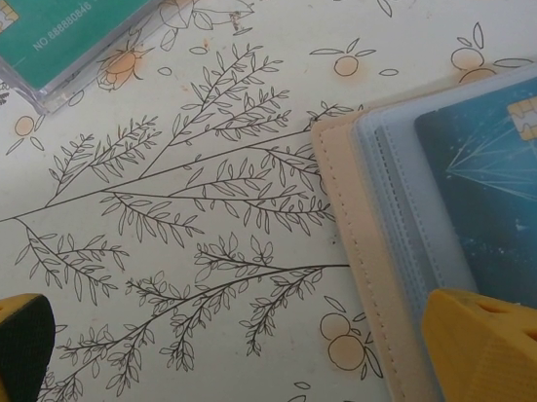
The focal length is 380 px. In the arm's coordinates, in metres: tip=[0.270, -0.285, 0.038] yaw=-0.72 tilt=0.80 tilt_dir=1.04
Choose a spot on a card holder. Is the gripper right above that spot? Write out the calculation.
Card holder: at (359, 256)
Spot straight below the gripper: (254, 309)
Error right in the image ≈ 0.033 m
Error up in the image ≈ 0.016 m
Image right, in the arm's axes = (cos(yaw), sin(yaw)) = (cos(-0.72), sin(-0.72)) = (0.752, -0.659)
Image up, in the arm's axes = (-sin(yaw), cos(yaw)) = (0.659, 0.752)
Move = error right · image right + error up · image up = 0.033 · (0.752, -0.659) + 0.016 · (0.659, 0.752) = (0.035, -0.010) m
New position = tip + move = (0.270, -0.285) + (0.035, -0.010) = (0.305, -0.295) m
Distance to move = √(0.035² + (-0.010)²) = 0.036 m
Lined up (within 0.02 m)? 0.036 ≥ 0.02, so no
